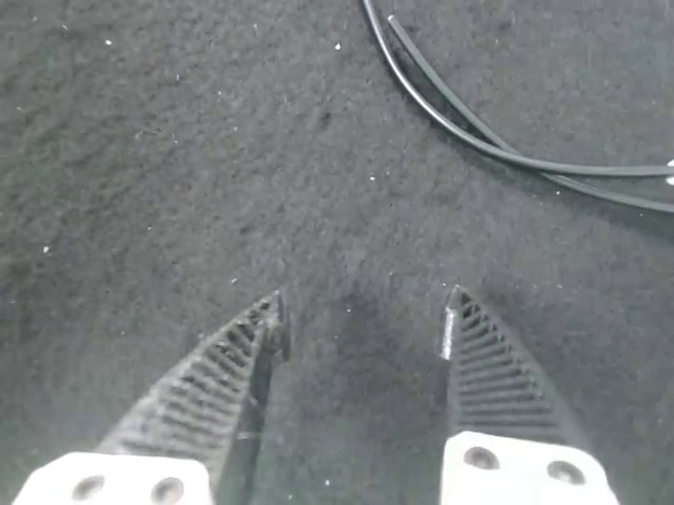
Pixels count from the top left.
Pixel (437, 328) is less than 20 cm from camera, true? Reply YES or NO.
YES
does pixel (151, 34) sit further than 25 cm away from the lens
Reply YES or NO.
NO
Length of the straight line joining pixel (283, 430) and pixel (379, 127)?
Around 9.8 cm.
